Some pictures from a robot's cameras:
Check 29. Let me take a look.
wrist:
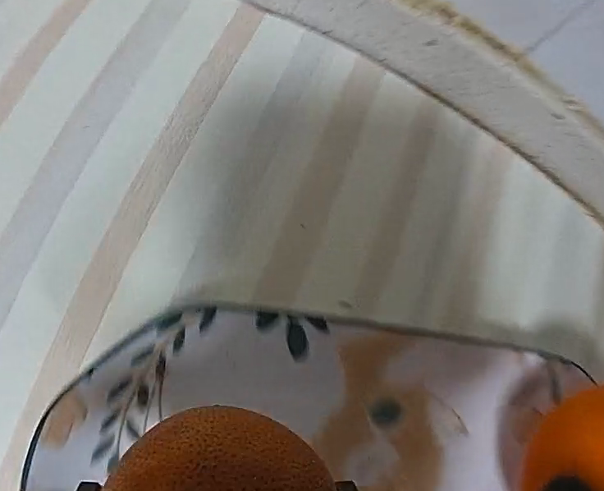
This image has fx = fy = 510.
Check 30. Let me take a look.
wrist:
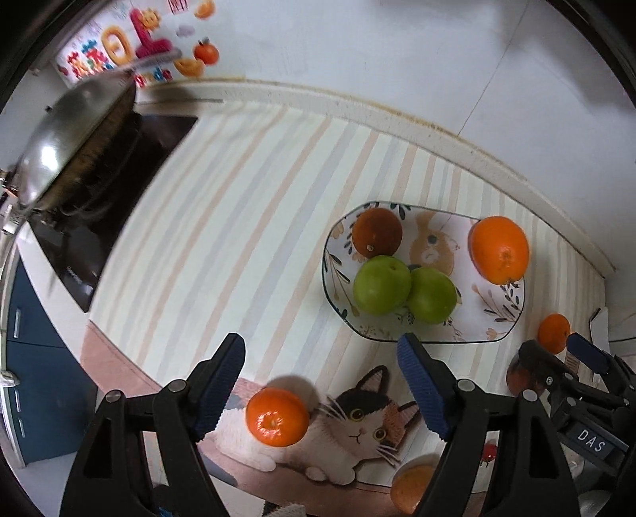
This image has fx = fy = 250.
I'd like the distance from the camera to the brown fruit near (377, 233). approx. 8.9 inches
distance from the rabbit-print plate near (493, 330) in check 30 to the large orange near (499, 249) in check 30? approx. 4.0 inches
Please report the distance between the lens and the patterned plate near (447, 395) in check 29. approx. 7.7 inches
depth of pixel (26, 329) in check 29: approx. 6.5 inches
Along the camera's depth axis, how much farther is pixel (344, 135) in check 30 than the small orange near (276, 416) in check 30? approx. 5.6 inches
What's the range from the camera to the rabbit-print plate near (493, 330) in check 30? approx. 9.3 inches
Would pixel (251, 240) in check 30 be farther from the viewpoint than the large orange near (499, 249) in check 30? yes
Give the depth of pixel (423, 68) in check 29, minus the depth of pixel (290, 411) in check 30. 1.7 inches
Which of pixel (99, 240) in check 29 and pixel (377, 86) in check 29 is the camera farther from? pixel (377, 86) in check 29
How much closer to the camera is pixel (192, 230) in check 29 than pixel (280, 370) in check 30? 2.0 inches
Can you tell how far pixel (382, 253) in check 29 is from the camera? approx. 8.5 inches
